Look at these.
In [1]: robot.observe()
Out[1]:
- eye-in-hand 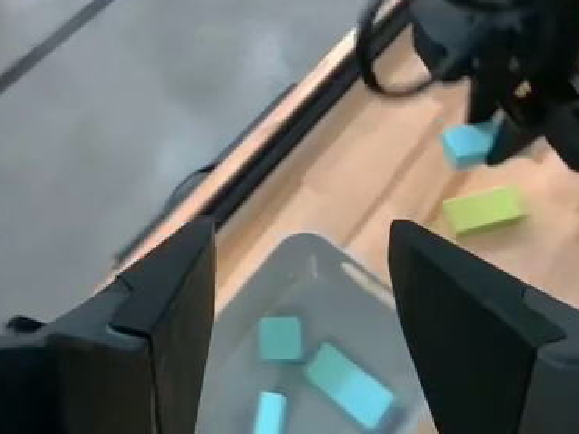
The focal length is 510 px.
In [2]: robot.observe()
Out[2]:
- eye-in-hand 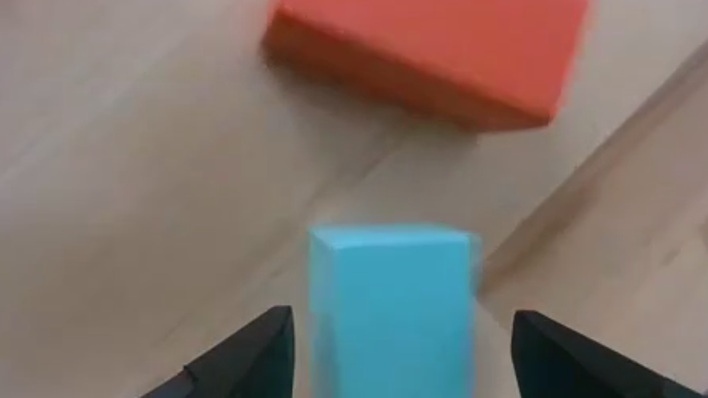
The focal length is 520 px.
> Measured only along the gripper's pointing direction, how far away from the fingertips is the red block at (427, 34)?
1.0 cm
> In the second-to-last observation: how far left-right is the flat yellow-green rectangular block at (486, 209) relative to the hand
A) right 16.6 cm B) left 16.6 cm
A
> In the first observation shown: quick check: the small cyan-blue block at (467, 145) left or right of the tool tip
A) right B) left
A
